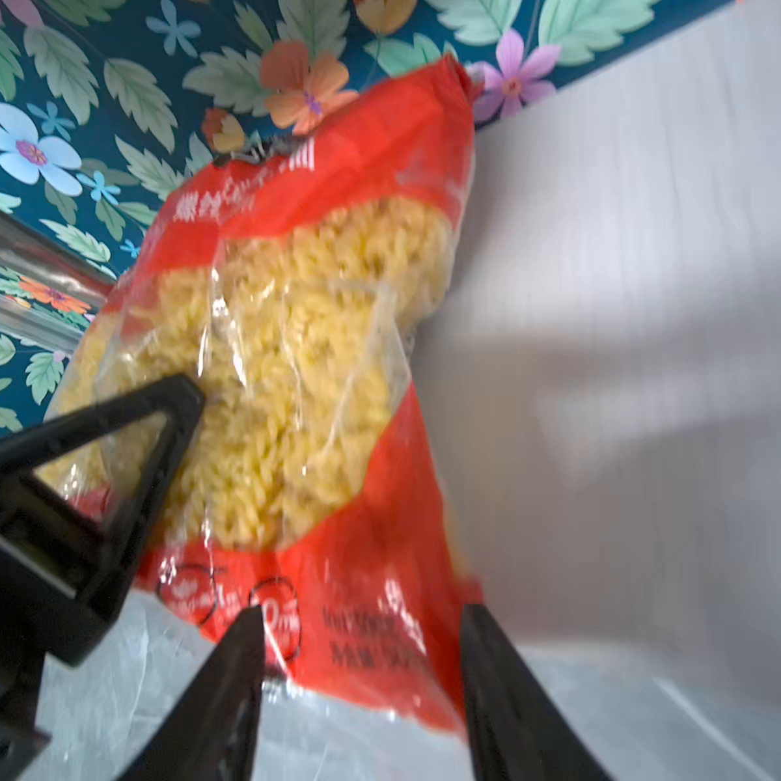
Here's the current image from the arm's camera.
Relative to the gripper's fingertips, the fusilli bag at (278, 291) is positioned 0.026 m left, 0.044 m up and 0.090 m forward.
